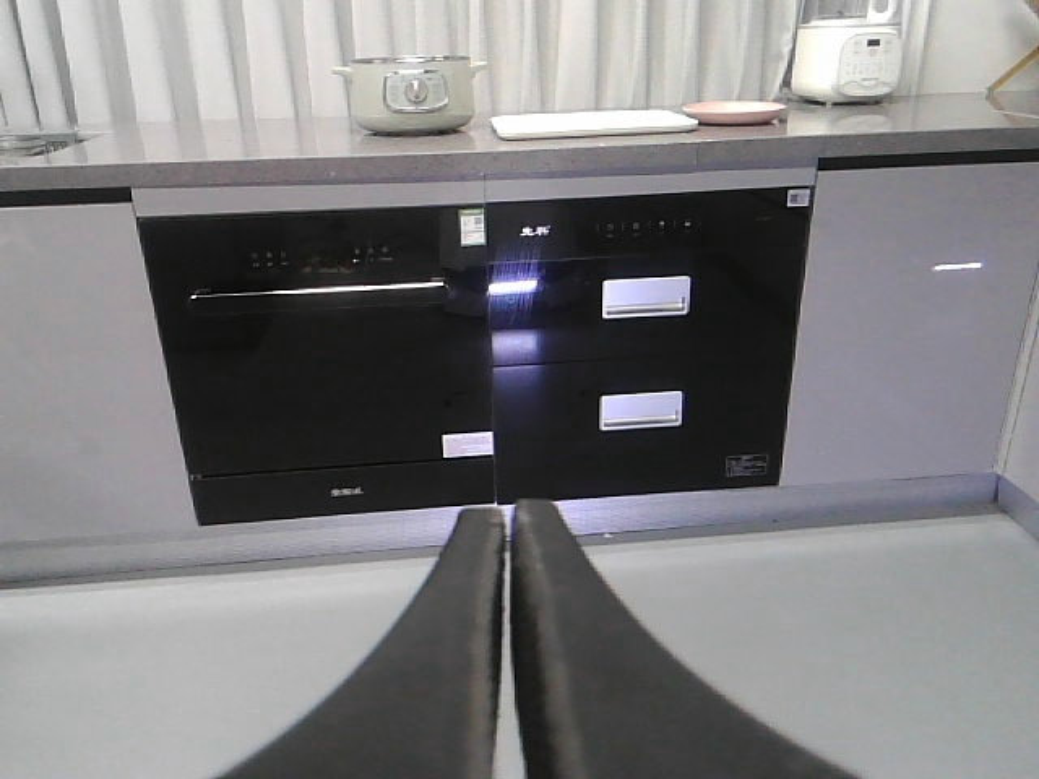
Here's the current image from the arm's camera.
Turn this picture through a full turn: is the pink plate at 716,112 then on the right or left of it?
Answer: right
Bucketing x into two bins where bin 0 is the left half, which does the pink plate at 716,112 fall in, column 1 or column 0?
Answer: column 1
